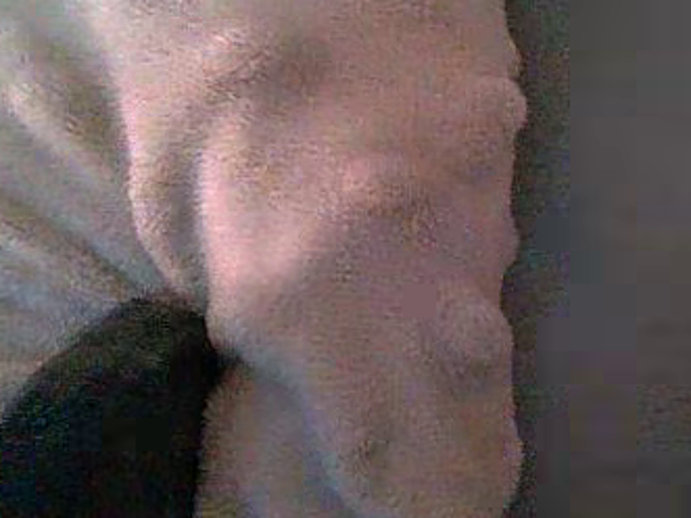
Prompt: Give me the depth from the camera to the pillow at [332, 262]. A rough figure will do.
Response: 0.09 m

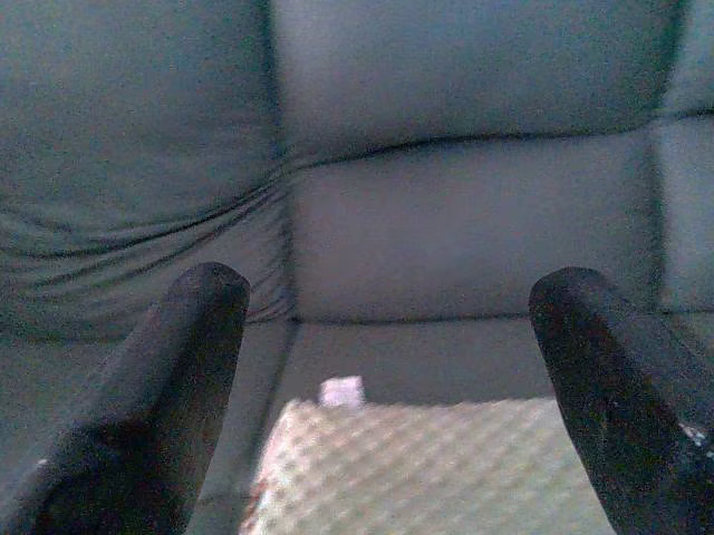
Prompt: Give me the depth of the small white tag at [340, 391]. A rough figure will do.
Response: 0.57 m

